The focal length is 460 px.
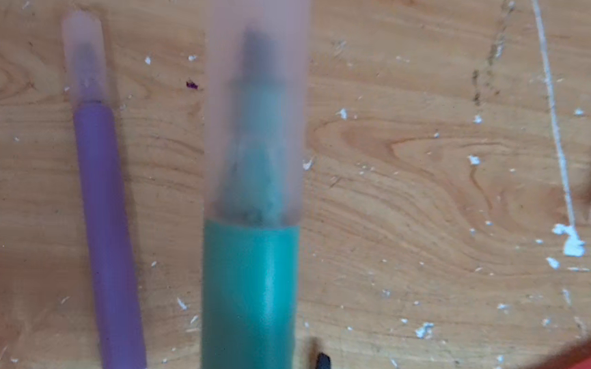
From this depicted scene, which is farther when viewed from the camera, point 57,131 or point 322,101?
point 322,101

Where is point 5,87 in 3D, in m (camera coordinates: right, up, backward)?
(-0.116, 0.037, -0.168)

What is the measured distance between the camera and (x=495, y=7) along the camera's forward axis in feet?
0.794

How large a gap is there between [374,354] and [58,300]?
0.419ft

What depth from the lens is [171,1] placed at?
19.4cm

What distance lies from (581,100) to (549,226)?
2.50 inches

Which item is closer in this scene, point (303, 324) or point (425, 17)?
point (303, 324)

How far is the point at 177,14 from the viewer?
0.637ft

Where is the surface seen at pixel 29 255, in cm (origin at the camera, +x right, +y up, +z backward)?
(-10.2, -2.5, -16.2)

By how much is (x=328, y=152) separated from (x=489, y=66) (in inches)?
3.64

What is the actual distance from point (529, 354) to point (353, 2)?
0.166 metres

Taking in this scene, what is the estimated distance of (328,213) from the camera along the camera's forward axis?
7.87 inches

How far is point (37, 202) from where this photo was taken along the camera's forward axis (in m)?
0.166

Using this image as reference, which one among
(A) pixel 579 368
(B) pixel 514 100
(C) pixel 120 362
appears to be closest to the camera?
(C) pixel 120 362

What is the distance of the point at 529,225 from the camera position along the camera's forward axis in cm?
22.7

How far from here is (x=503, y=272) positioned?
0.720ft

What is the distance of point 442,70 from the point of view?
0.228 m
